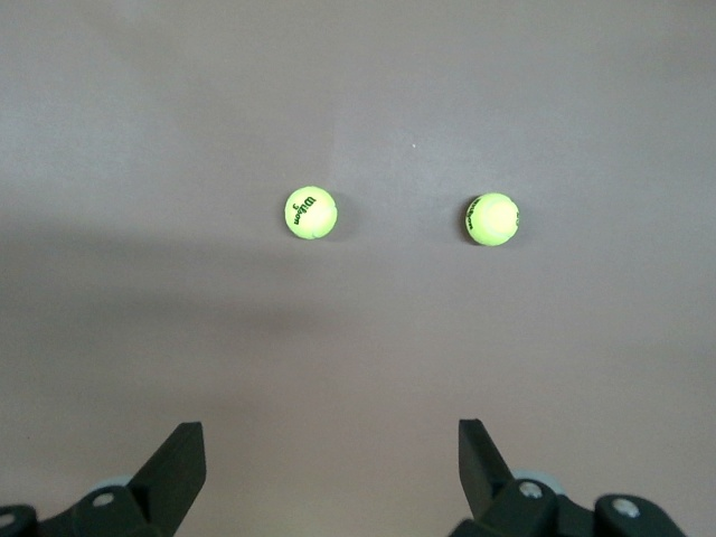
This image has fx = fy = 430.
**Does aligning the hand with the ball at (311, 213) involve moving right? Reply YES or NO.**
NO

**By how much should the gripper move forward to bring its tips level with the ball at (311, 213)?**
39.0 cm

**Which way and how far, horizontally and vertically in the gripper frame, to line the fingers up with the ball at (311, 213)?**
4.7 cm left / 8.7 cm up

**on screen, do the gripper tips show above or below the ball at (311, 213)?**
below

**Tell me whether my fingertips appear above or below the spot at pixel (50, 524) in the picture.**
above

